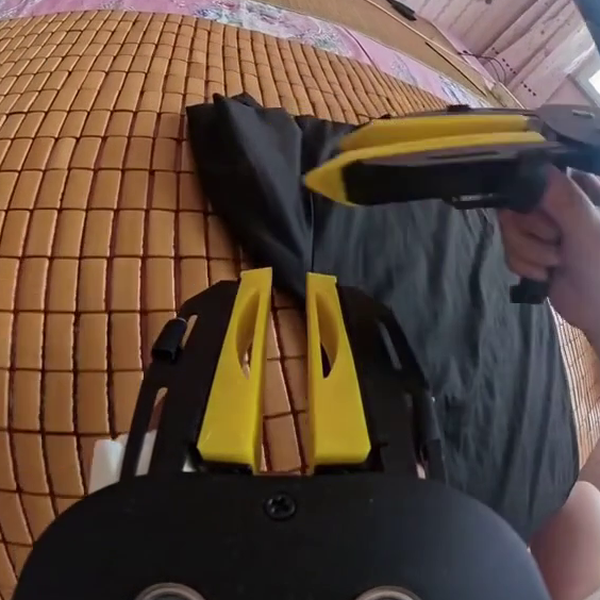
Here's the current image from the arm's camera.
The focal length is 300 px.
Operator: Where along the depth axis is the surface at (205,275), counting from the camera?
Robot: 25.2cm
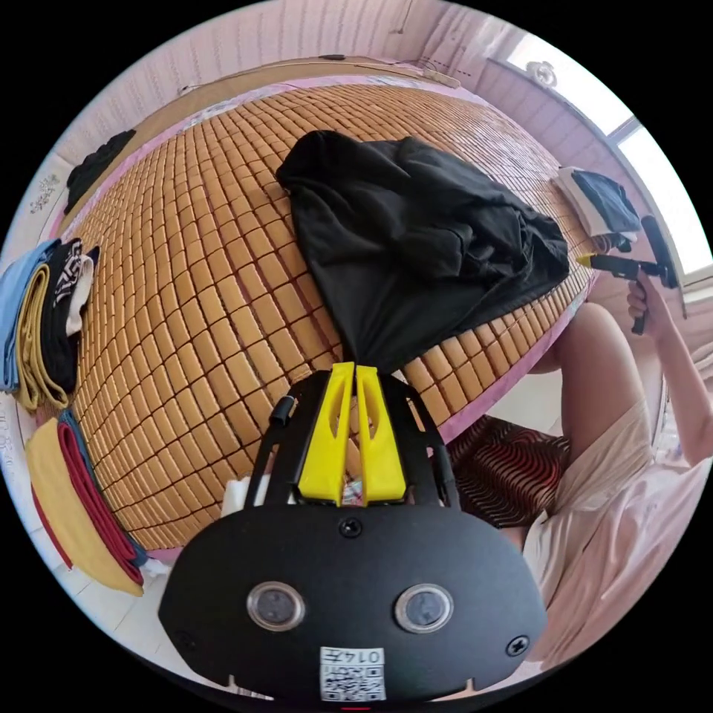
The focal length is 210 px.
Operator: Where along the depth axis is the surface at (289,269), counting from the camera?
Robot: 22.2cm
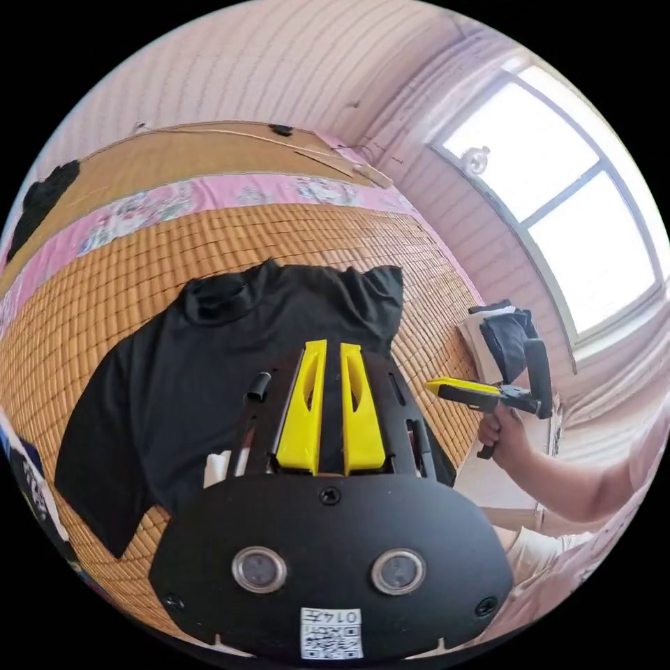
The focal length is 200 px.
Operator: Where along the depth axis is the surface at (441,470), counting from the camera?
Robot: 42.0cm
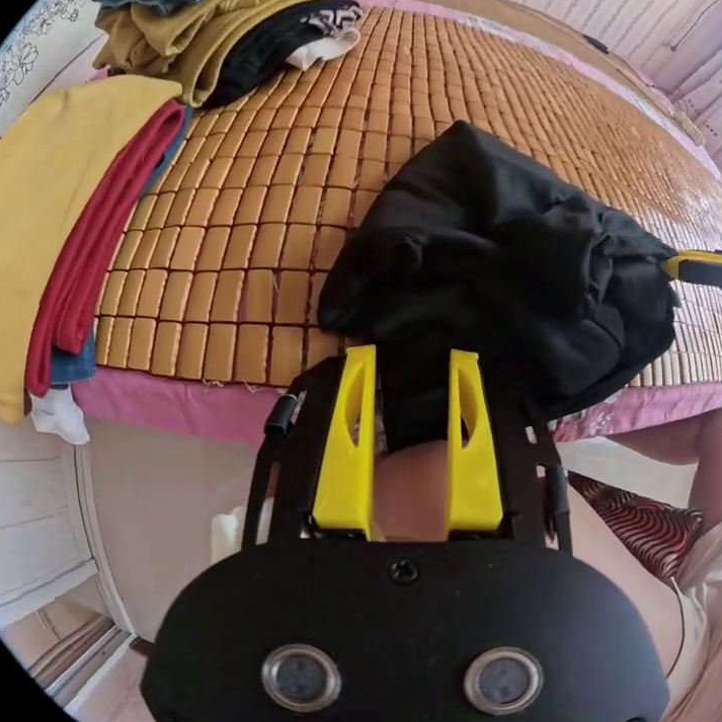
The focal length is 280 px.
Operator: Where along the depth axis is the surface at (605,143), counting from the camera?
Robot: 31.6cm
